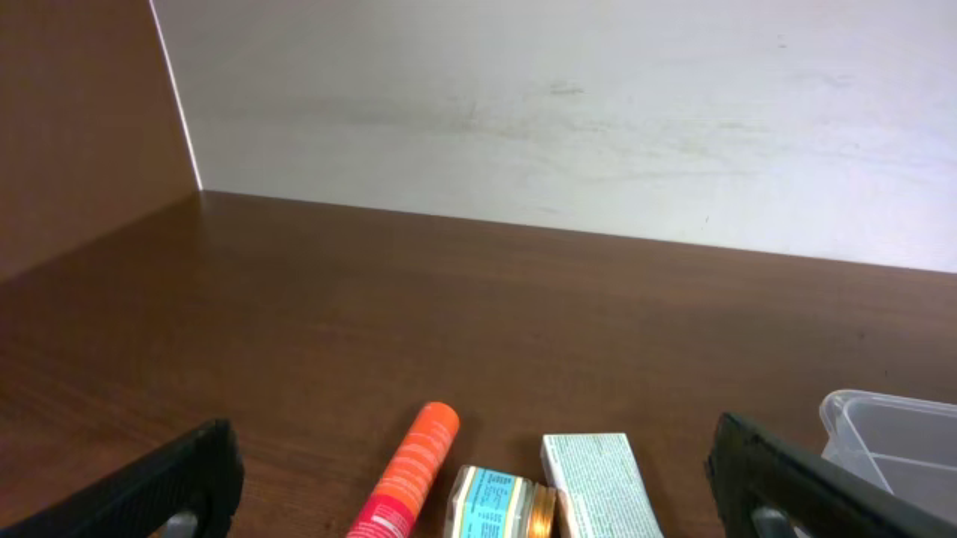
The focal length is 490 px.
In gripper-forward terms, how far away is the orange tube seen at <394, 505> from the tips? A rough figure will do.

Close to 10 cm.

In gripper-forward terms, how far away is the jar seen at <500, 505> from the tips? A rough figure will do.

Close to 9 cm.

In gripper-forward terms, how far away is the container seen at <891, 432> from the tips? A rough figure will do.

Close to 14 cm.

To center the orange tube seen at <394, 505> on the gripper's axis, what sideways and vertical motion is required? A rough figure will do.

It's 4 cm to the left and 14 cm down in the gripper's frame.

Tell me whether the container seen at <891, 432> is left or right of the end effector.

Right.

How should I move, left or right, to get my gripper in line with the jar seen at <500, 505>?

Right!

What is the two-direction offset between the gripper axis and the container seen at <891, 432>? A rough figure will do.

To center the container seen at <891, 432> on the tool axis, the gripper moves 24 cm to the right and 13 cm down.

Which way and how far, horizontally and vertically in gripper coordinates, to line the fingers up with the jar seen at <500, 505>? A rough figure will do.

In the gripper's frame, pointing the fingers straight at the jar seen at <500, 505> calls for a shift of 1 cm to the right and 14 cm down.

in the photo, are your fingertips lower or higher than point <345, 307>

The fingertips are lower in the photo.

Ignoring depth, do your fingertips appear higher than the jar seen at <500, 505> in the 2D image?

Yes.

